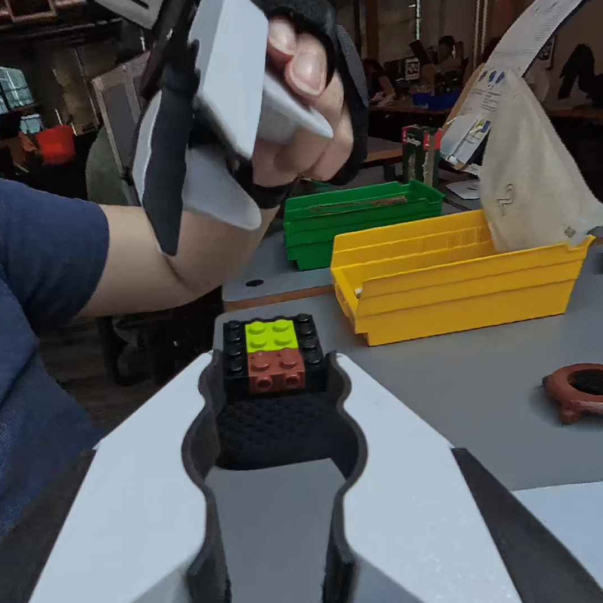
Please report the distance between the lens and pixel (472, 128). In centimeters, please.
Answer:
119.7 cm
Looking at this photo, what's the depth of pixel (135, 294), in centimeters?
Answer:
43.6 cm
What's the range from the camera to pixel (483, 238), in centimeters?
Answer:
77.8 cm
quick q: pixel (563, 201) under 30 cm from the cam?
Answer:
No
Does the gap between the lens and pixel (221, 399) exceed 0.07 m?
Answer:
Yes
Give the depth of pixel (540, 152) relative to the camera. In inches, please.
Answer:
23.8 in
